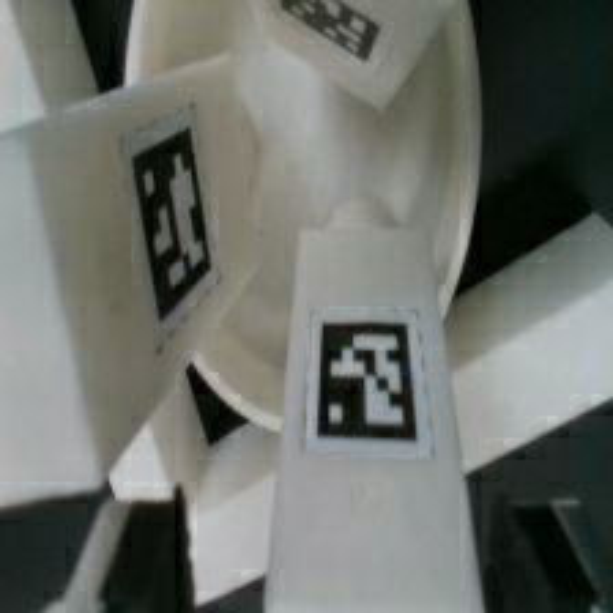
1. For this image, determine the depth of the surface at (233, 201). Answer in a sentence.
Relative to the camera, the surface at (233, 201) sits at a depth of 12.3 cm.
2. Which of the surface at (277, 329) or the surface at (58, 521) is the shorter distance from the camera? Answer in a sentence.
Out of the surface at (277, 329) and the surface at (58, 521), closest to the camera is the surface at (277, 329).
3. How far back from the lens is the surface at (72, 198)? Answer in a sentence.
From the lens, the surface at (72, 198) is about 7.6 cm away.
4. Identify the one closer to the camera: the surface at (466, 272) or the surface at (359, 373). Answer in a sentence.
Between the surface at (466, 272) and the surface at (359, 373), the one that comes first in depth is the surface at (359, 373).
